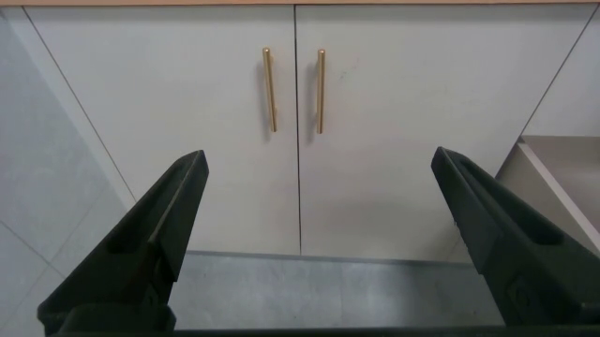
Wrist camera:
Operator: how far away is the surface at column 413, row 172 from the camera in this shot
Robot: 60.8 cm
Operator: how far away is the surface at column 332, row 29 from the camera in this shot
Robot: 42.4 cm
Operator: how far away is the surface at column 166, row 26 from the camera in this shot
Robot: 43.2 cm
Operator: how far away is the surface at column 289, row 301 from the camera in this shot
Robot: 84.5 cm
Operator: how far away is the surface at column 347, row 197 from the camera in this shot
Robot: 67.0 cm
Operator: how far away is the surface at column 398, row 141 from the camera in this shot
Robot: 55.7 cm
